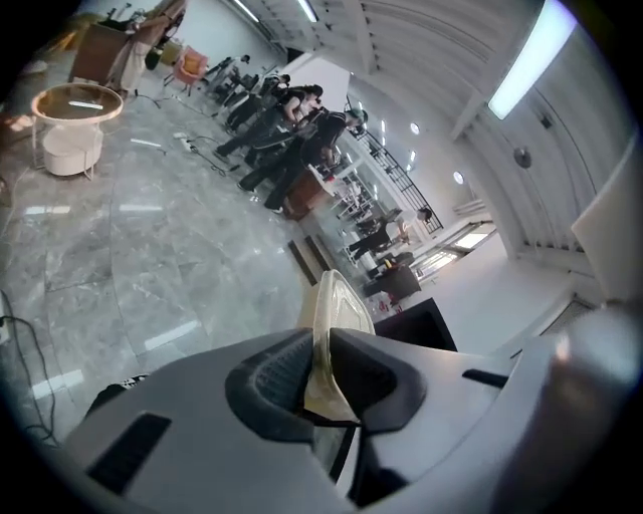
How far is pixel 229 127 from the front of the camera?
2350 mm

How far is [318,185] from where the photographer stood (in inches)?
86.10

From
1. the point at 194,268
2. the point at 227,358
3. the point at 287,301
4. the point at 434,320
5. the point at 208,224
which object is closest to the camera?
the point at 227,358

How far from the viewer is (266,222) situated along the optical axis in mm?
1983

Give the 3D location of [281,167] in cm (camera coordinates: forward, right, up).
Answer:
(185.7, -51.5, 117.9)

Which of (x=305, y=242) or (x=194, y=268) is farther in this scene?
(x=305, y=242)

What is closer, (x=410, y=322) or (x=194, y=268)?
(x=410, y=322)

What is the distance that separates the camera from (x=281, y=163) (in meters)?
1.819

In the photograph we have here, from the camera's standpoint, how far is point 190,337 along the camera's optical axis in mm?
673

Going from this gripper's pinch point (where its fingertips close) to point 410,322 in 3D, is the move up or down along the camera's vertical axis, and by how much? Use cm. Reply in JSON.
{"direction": "down", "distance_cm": 24.2}

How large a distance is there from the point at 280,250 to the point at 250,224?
497 millimetres

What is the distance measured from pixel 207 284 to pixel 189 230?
47.9 centimetres

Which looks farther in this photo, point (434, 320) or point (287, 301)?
point (287, 301)

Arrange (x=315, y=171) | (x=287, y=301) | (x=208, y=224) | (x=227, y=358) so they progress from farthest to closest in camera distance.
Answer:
(x=315, y=171) → (x=287, y=301) → (x=208, y=224) → (x=227, y=358)

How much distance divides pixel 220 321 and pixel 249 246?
83.0 centimetres

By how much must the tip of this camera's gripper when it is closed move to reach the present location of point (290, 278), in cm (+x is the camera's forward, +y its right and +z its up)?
(169.1, -36.1, -23.6)

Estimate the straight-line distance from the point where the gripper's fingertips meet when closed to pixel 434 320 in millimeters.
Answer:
654

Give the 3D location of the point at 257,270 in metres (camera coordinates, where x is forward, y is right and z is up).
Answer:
(1.440, -0.617, -0.158)

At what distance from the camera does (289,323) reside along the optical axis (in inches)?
55.32

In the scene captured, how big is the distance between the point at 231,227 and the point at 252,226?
30.7cm

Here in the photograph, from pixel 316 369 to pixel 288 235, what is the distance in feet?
7.437

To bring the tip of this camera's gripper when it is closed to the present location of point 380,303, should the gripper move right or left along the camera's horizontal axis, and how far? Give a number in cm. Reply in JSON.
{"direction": "right", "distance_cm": 81.0}

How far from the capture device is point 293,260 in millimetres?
2051

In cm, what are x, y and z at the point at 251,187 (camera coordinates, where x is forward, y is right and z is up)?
(189.8, -94.1, 92.9)

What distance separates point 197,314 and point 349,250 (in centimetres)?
263.9

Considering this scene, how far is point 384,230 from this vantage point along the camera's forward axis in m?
2.549

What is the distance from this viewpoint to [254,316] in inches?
44.93
